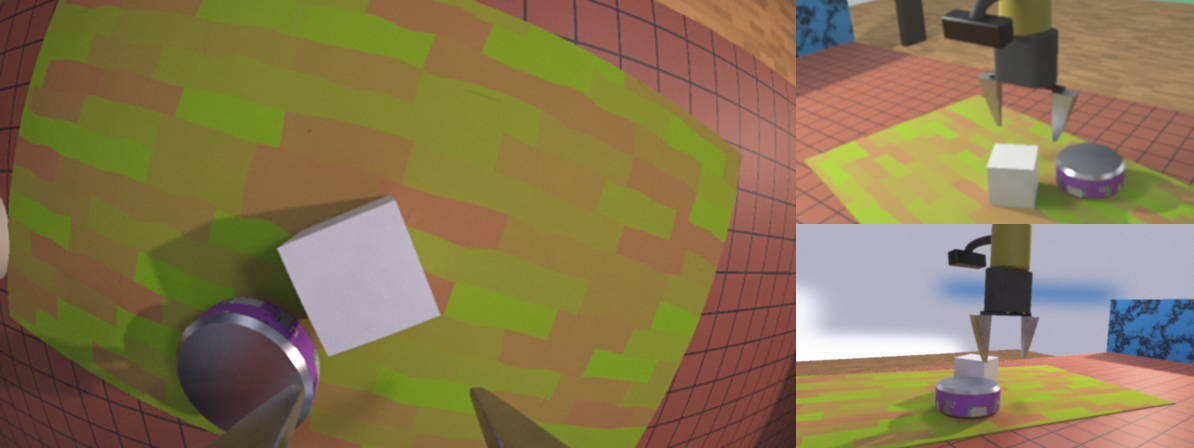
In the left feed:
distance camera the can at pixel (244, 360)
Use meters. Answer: 0.175 m
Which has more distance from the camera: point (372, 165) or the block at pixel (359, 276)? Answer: point (372, 165)
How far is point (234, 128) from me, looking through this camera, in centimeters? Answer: 19.4 cm
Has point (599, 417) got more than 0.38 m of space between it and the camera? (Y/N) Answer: N
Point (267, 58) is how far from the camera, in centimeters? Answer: 19.0 cm
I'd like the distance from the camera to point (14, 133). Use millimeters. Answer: 181 mm
